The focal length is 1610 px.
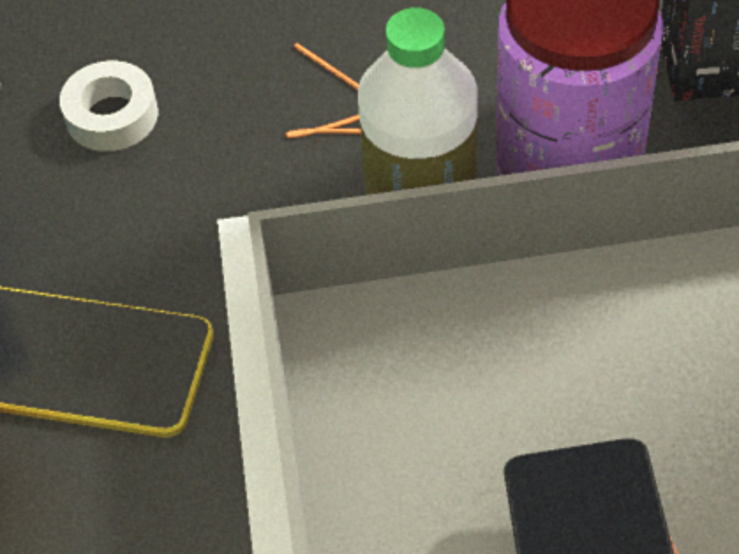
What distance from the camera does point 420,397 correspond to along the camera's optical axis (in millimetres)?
886

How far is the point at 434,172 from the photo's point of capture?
34.53 inches

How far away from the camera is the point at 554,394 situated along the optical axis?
883 mm

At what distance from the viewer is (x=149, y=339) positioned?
91.2 cm

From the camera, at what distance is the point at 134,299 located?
0.939 meters

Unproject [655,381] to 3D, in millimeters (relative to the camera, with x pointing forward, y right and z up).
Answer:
(885, 158, -58)

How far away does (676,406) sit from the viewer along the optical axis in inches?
34.44

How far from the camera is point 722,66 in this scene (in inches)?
38.66

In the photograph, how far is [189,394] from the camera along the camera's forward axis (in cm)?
89.0

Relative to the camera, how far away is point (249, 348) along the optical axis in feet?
3.000
